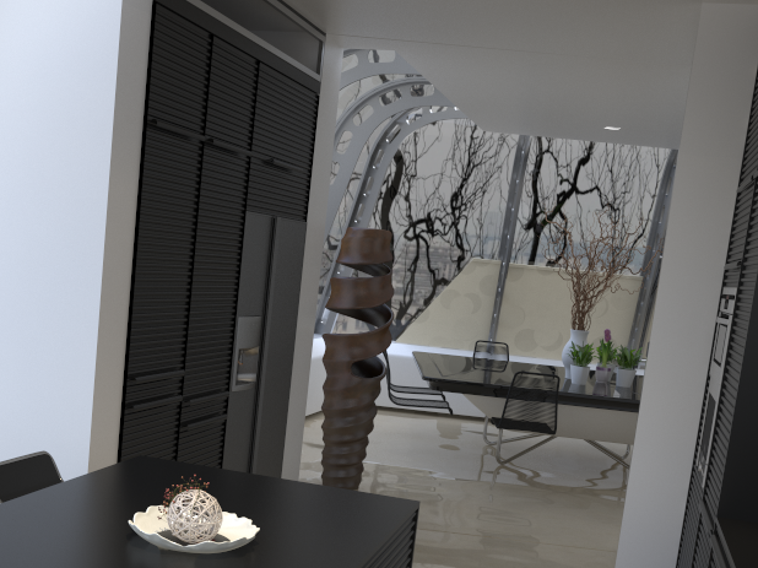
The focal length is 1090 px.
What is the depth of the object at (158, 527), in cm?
282.3
